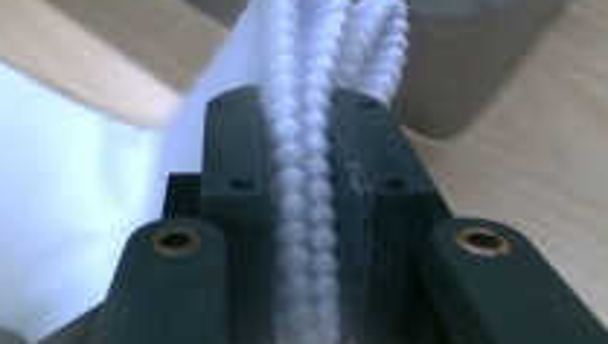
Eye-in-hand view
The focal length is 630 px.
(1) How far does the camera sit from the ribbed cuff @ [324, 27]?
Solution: 11.9 centimeters or so.
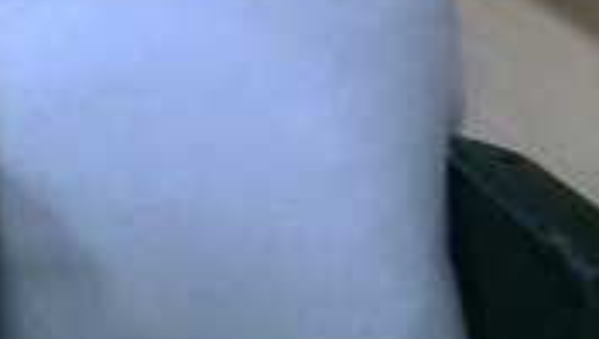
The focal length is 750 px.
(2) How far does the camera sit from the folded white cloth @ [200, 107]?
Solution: 8.0 centimeters or so.
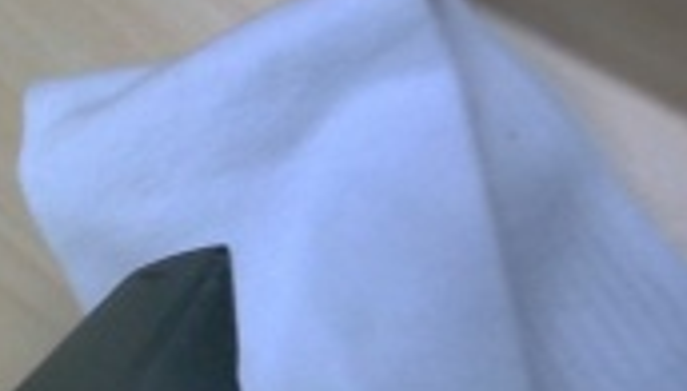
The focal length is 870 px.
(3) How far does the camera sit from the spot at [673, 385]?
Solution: 12.6 centimeters or so.
